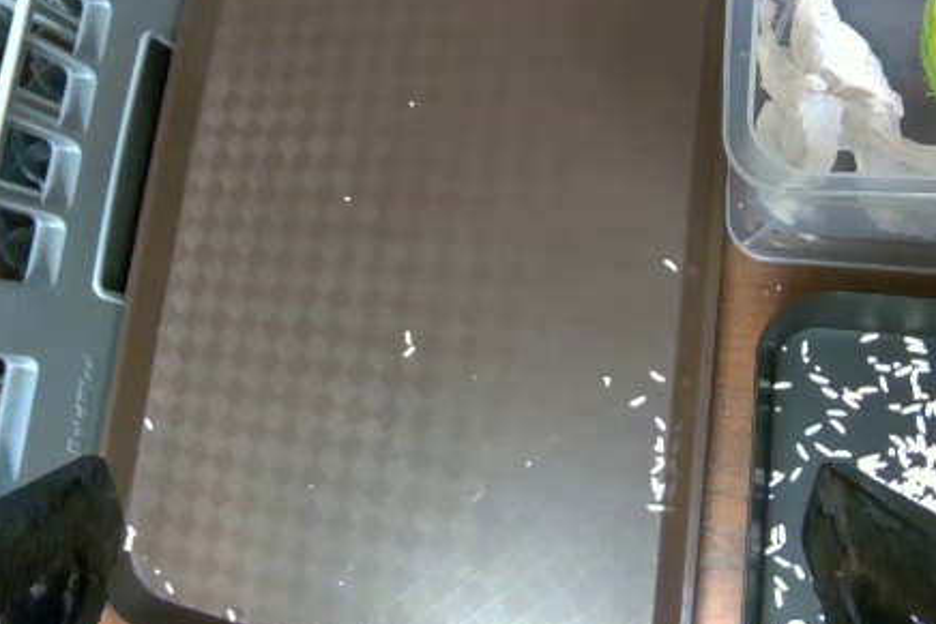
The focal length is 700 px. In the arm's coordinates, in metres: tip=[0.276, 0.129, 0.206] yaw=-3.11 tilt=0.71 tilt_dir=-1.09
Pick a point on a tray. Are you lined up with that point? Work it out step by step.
Tray: pixel (428, 260)
Going straight down, the gripper lands at: (632, 447)
Gap right in the image ≈ -0.091 m
Gap up in the image ≈ 0.085 m
Image right, in the arm's axes = (cos(yaw), sin(yaw)) = (cos(-3.11), sin(-3.11)) = (-1.000, -0.032)
Image up, in the arm's axes = (-sin(yaw), cos(yaw)) = (0.032, -1.000)
Move = gap right × image right + gap up × image up = -0.091 × (-1.000, -0.032) + 0.085 × (0.032, -1.000) = (0.094, -0.082) m
Goal = tip + move = (0.276, 0.129) + (0.094, -0.082) = (0.370, 0.047) m
Distance to move = √(0.094² + (-0.082)²) = 0.125 m
Lined up (within 0.02 m)? 0.125 ≥ 0.02, so no
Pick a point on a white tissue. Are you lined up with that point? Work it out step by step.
White tissue: pixel (834, 108)
Going straight down, the gripper lands at: (632, 447)
Gap right in the image ≈ 0.083 m
Gap up in the image ≈ 0.128 m
Image right, in the arm's axes = (cos(yaw), sin(yaw)) = (cos(-3.11), sin(-3.11)) = (-1.000, -0.032)
Image up, in the arm's axes = (-sin(yaw), cos(yaw)) = (0.032, -1.000)
Move = gap right × image right + gap up × image up = 0.083 × (-1.000, -0.032) + 0.128 × (0.032, -1.000) = (-0.079, -0.131) m
Goal = tip + move = (0.276, 0.129) + (-0.079, -0.131) = (0.197, -0.002) m
Distance to move = √((-0.079)² + (-0.131)²) = 0.153 m
Lined up (within 0.02 m)? 0.153 ≥ 0.02, so no
